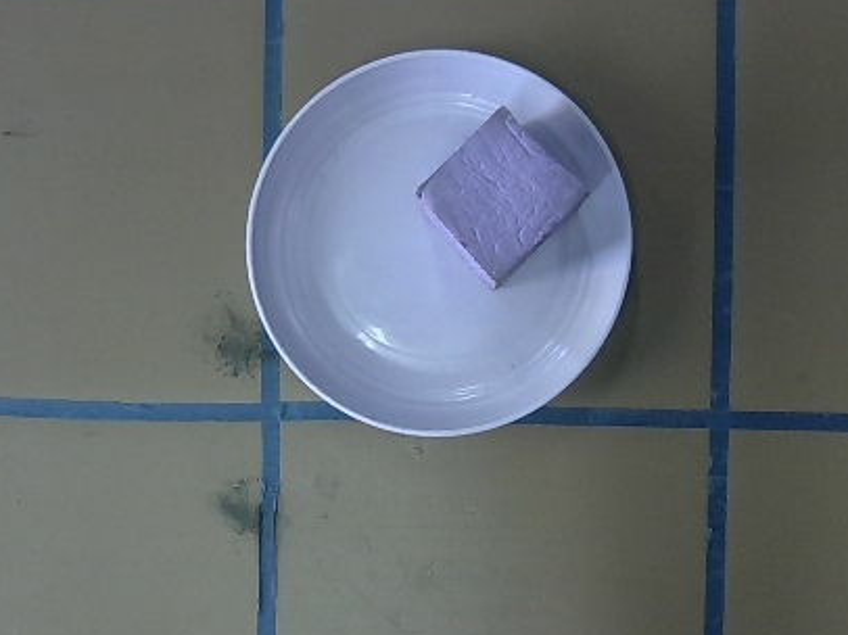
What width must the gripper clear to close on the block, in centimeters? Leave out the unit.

5.8

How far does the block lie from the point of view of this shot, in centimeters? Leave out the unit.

45.4

